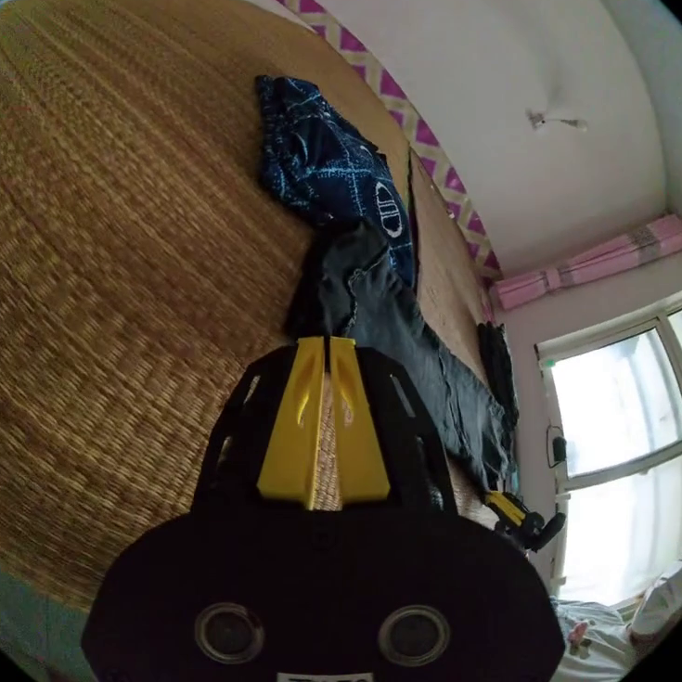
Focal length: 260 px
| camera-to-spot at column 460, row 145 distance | 146.7cm |
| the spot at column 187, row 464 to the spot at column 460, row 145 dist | 221.8cm |
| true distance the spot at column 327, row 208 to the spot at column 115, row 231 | 21.0cm |
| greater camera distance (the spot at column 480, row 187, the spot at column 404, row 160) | The spot at column 480, row 187 |
